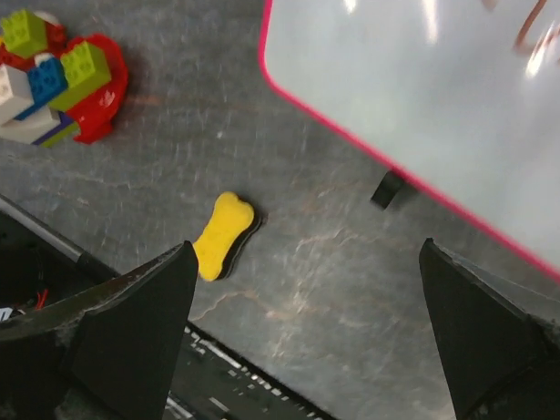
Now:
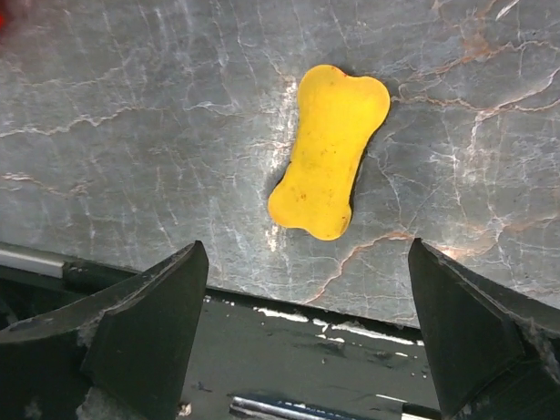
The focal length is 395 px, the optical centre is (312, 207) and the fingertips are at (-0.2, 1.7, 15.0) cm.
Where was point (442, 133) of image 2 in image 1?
[283, 244]
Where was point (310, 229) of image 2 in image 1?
[202, 272]
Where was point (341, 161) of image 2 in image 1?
[223, 240]
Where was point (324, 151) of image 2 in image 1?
[218, 233]
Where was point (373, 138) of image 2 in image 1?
[250, 237]
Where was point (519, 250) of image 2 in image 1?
[308, 324]
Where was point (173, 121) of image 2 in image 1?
[164, 198]
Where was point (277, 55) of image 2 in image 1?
[220, 182]
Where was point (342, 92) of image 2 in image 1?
[233, 206]
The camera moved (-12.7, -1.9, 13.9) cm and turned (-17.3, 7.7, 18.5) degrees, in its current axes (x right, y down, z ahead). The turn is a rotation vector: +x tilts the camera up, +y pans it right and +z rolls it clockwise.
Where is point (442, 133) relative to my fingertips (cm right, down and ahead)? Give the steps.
Match in image 1: (283, 244)
Lens distortion: small
Corrected for the turn = (283, 244) rotated by (17.3, -7.7, -18.5) degrees = (223, 141)
Shift in x = 223 − 442 = -219 px
Pixels from centre = 223 − 312 = -89 px
Depth = (focal length × move right − pixels from centre × move ahead) ÷ shift = (395 × (-12.7) − (-89) × 13.9) ÷ (-219) = (-5016.5 − (-1237.1)) ÷ (-219) = -3779.4 ÷ (-219) = 17.3 cm
Right of the camera = (x − centre x) × depth ÷ focal length = (442 − 312) × 17.3 ÷ 395 = 5.7 cm
Down from the camera = (y − centre y) × depth ÷ focal length = (133 − 207) × 17.3 ÷ 395 = -3.2 cm
From the fingertips = (right, down, depth) − fingertips = (5.7, -3.2, 17.3) − (-0.2, 1.7, 15.0) = (5.9, -4.9, 2.3) cm
Would closing now pinch that exact spot? no
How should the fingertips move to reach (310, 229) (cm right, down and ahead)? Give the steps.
Match in image 1: (202, 272)
Lens distortion: small
Corrected for the turn = (202, 272) rotated by (17.3, -7.7, -18.5) degrees = (153, 195)
Shift in x = 153 − 310 = -157 px
Pixels from centre = 153 − 312 = -159 px
Depth = (focal length × move right − pixels from centre × move ahead) ÷ shift = (395 × (-12.7) − (-159) × 13.9) ÷ (-157) = (-5016.5 − (-2210.1)) ÷ (-157) = -2806.4 ÷ (-157) = 17.9 cm
Right of the camera = (x − centre x) × depth ÷ focal length = (310 − 312) × 17.9 ÷ 395 = -0.1 cm
Down from the camera = (y − centre y) × depth ÷ focal length = (229 − 207) × 17.9 ÷ 395 = 1.0 cm
From the fingertips = (right, down, depth) − fingertips = (-0.1, 1.0, 17.9) − (-0.2, 1.7, 15.0) = (0.1, -0.7, 2.9) cm
Would closing now pinch that exact spot? no
